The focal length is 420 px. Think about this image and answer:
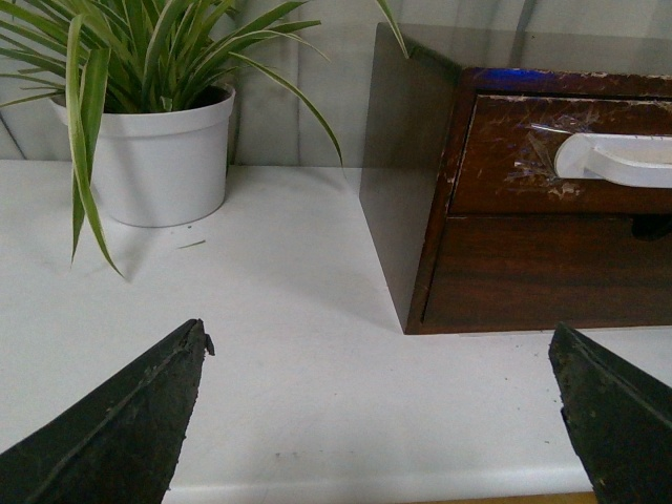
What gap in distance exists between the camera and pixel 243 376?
29.9 centimetres

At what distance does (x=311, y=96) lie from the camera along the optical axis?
1.805 ft

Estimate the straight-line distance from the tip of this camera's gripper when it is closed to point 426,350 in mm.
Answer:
245

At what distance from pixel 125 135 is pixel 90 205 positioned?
87 millimetres

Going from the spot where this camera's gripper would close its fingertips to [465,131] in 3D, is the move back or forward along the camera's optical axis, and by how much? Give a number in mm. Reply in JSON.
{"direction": "forward", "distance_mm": 145}

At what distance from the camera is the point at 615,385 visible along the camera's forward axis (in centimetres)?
7.8

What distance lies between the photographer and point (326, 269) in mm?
419

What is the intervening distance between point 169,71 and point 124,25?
52mm

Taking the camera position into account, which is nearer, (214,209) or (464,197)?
(464,197)

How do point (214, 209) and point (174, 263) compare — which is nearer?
point (174, 263)

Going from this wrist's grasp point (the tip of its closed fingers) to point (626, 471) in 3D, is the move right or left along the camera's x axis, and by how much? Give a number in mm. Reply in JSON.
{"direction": "right", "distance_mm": 45}

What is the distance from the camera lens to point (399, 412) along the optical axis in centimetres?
28.3

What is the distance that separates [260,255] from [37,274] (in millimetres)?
203

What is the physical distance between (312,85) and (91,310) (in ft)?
1.225

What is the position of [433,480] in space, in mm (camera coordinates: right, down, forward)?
(57, 131, 246)

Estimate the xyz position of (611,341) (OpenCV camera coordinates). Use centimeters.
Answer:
(23.4, 7.1, 35.2)

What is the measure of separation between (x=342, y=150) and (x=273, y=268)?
25.8 centimetres

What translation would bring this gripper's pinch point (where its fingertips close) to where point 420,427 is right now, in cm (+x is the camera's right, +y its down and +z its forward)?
(4.7, 9.0, 17.2)

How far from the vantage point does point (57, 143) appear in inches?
22.86

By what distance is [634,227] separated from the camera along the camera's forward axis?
11.74 inches

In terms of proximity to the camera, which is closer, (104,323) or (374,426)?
(374,426)

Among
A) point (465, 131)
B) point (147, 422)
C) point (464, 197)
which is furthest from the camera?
point (464, 197)

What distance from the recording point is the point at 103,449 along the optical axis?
6.4 centimetres

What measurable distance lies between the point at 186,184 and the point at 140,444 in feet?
1.324

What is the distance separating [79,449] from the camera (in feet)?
0.201

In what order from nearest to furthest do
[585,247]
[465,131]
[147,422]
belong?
[147,422], [465,131], [585,247]

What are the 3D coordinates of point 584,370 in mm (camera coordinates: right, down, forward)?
(51, 23, 86)
